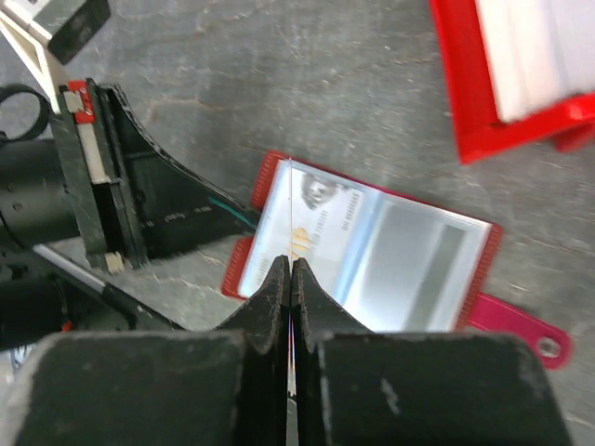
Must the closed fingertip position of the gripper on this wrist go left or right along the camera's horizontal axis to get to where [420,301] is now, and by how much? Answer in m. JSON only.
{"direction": "right", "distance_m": 0.080}

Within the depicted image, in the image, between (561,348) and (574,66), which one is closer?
(574,66)

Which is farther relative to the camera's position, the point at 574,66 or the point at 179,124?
the point at 179,124

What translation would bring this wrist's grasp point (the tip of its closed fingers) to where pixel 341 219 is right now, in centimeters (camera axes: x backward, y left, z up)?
(-9.4, -3.3, 2.1)

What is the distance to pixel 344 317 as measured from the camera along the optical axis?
0.286ft

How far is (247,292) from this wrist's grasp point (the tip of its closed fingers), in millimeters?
119

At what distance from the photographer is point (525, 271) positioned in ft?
0.694

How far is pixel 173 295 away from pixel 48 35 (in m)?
0.207

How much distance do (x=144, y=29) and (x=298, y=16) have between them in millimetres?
156

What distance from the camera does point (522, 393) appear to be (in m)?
0.031

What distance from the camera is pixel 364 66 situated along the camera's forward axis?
25.3cm

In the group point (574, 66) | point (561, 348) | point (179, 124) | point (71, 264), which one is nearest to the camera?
point (574, 66)

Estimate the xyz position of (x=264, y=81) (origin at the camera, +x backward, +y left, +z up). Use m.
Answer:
(-0.283, 0.025, 0.112)

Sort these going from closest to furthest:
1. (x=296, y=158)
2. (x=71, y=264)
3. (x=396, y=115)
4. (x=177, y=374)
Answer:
(x=177, y=374) < (x=396, y=115) < (x=296, y=158) < (x=71, y=264)

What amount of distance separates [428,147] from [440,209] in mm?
41

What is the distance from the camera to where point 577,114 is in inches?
5.59

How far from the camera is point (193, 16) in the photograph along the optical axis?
1.025 ft

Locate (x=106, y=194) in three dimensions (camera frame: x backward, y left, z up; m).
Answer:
(-0.190, 0.100, 0.016)

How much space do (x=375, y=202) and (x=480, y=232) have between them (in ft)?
0.217

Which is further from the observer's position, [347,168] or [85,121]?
[347,168]

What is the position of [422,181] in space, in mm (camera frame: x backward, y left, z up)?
(-236, -82, 28)

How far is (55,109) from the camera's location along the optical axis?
0.551ft

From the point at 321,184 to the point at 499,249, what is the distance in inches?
4.62

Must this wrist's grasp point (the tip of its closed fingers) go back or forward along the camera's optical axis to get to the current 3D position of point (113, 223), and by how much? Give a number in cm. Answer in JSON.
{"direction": "forward", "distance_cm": 4.5}

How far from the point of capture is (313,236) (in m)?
0.248

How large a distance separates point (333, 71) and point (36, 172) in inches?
7.69

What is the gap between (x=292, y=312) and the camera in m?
0.094
